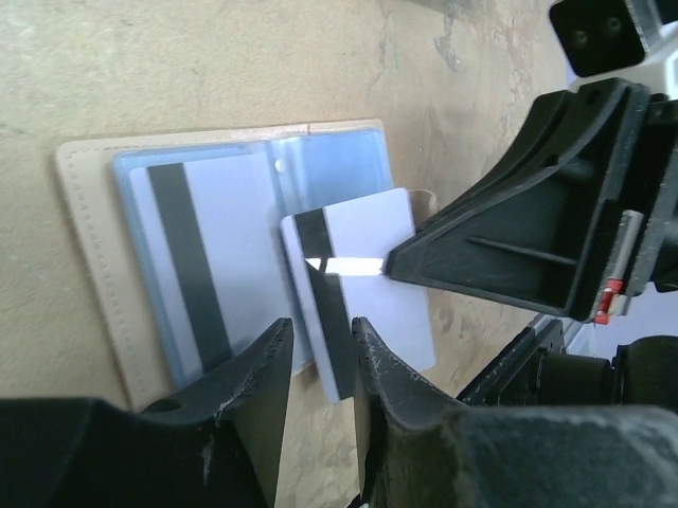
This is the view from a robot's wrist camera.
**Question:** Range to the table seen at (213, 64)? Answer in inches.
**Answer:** 6.0 in

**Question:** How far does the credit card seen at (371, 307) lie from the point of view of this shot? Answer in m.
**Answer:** 0.179 m

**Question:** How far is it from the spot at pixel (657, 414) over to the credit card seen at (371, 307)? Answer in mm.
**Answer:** 147 mm

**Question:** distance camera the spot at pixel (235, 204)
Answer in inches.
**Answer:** 6.1 in

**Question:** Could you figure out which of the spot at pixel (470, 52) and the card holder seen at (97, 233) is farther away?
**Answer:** The spot at pixel (470, 52)

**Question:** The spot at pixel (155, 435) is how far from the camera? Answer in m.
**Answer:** 0.042 m

